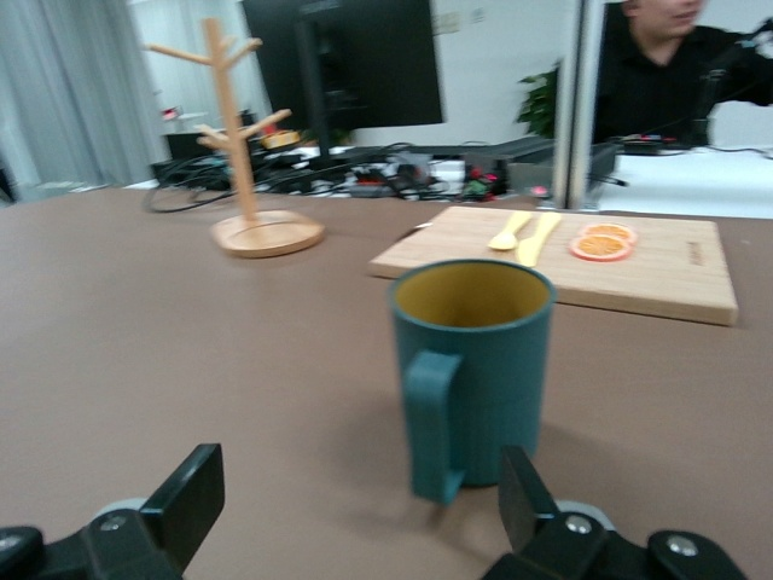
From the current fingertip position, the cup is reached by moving 52 mm to the right, 2 mm up and 56 mm forward.
